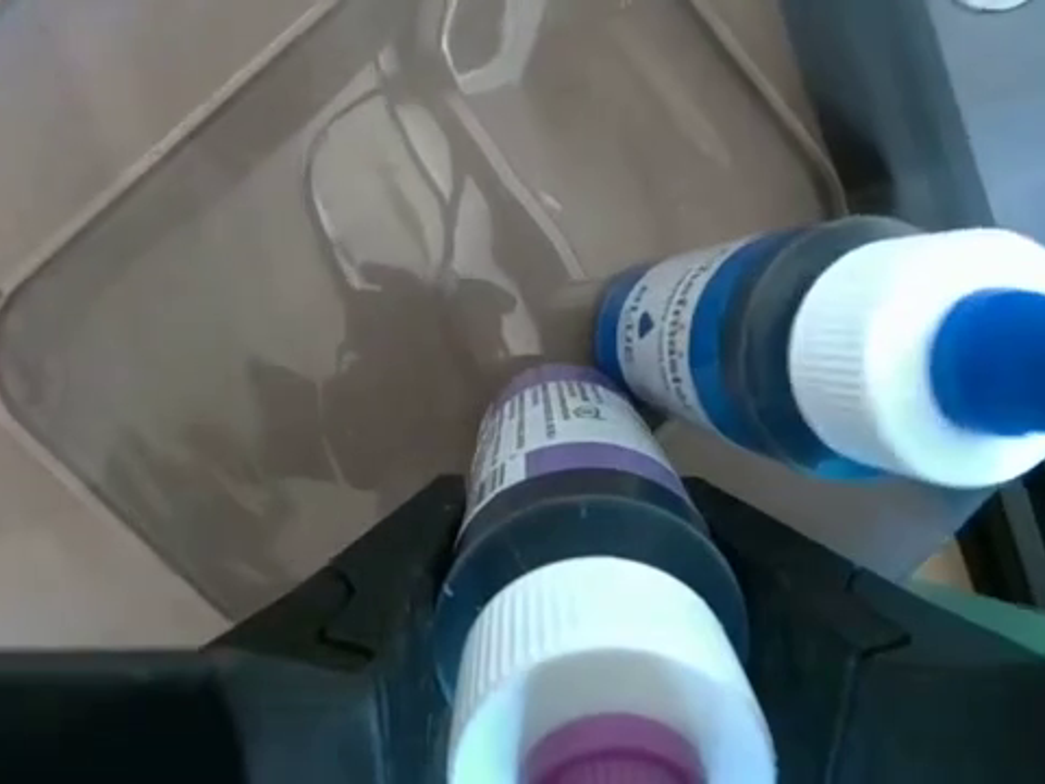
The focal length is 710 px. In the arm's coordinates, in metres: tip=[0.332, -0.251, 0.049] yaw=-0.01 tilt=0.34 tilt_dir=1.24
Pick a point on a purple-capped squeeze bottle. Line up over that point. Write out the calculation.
Purple-capped squeeze bottle: at (575, 543)
Spot straight below the gripper: (577, 507)
Offset right in the picture ≈ -0.008 m
Offset up in the picture ≈ 0.004 m
Picture right, in the arm's axes = (cos(yaw), sin(yaw)) = (cos(-0.01), sin(-0.01)) = (1.000, -0.010)
Picture up, in the arm's axes = (-sin(yaw), cos(yaw)) = (0.010, 1.000)
Move = offset right × picture right + offset up × picture up = -0.008 × (1.000, -0.010) + 0.004 × (0.010, 1.000) = (-0.008, 0.004) m
Target = tip + move = (0.332, -0.251) + (-0.008, 0.004) = (0.324, -0.247) m
Length of the move = √((-0.008)² + 0.004²) = 0.009 m
Lined up already (within 0.02 m)? 0.009 < 0.02, so yes
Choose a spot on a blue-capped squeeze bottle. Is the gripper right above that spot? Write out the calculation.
Blue-capped squeeze bottle: at (839, 358)
Spot straight below the gripper: (577, 507)
Offset right in the picture ≈ 0.019 m
Offset up in the picture ≈ 0.023 m
Picture right, in the arm's axes = (cos(yaw), sin(yaw)) = (cos(-0.01), sin(-0.01)) = (1.000, -0.010)
Picture up, in the arm's axes = (-sin(yaw), cos(yaw)) = (0.010, 1.000)
Move = offset right × picture right + offset up × picture up = 0.019 × (1.000, -0.010) + 0.023 × (0.010, 1.000) = (0.019, 0.023) m
Target = tip + move = (0.332, -0.251) + (0.019, 0.023) = (0.351, -0.228) m
Length of the move = √(0.019² + 0.023²) = 0.030 m
Lined up (within 0.02 m)? 0.030 ≥ 0.02, so no
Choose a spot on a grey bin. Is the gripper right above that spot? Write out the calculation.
Grey bin: at (142, 373)
Spot straight below the gripper: (577, 507)
Offset right in the picture ≈ -0.087 m
Offset up in the picture ≈ 0.019 m
Picture right, in the arm's axes = (cos(yaw), sin(yaw)) = (cos(-0.01), sin(-0.01)) = (1.000, -0.010)
Picture up, in the arm's axes = (-sin(yaw), cos(yaw)) = (0.010, 1.000)
Move = offset right × picture right + offset up × picture up = -0.087 × (1.000, -0.010) + 0.019 × (0.010, 1.000) = (-0.087, 0.020) m
Target = tip + move = (0.332, -0.251) + (-0.087, 0.020) = (0.245, -0.231) m
Length of the move = √((-0.087)² + 0.020²) = 0.089 m
Lined up (within 0.02 m)? 0.089 ≥ 0.02, so no
